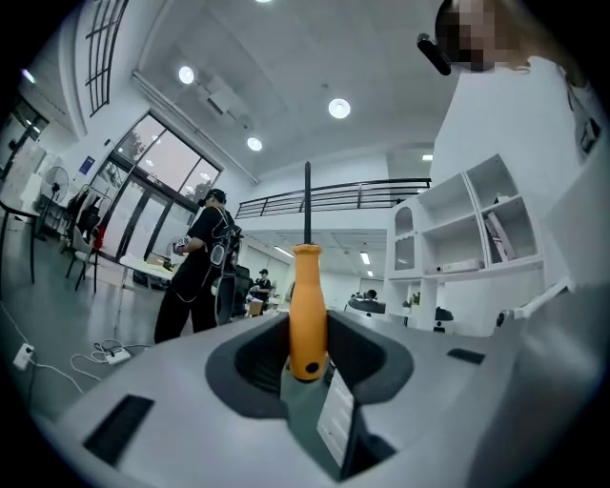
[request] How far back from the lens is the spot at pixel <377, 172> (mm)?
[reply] About 3344 millimetres from the camera.
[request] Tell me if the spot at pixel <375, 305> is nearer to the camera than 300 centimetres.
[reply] yep
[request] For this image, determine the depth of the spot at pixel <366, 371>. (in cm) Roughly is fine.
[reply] About 6 centimetres.
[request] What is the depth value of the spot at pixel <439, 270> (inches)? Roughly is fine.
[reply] Its depth is about 26 inches.
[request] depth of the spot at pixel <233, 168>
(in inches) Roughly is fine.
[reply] 192 inches.
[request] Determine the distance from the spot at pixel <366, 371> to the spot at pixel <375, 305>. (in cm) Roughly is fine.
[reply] Straight line: 162 centimetres.
